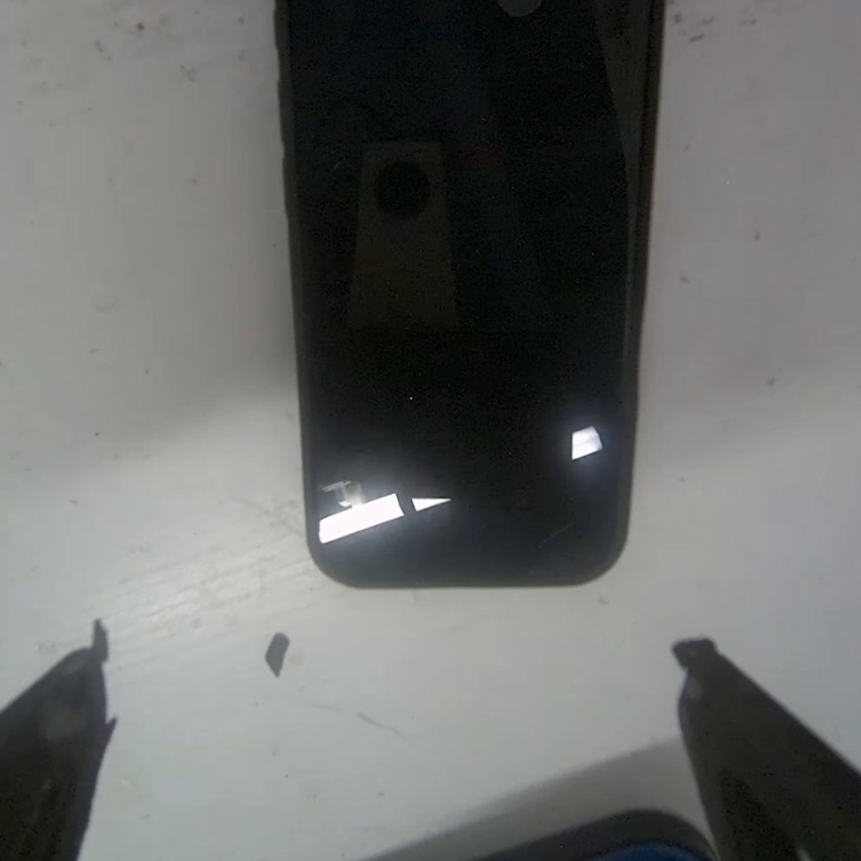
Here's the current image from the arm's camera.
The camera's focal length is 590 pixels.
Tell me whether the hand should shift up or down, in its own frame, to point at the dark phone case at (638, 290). up
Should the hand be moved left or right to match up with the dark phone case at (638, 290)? right
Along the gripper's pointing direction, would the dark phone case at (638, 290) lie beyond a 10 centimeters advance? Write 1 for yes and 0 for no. 0
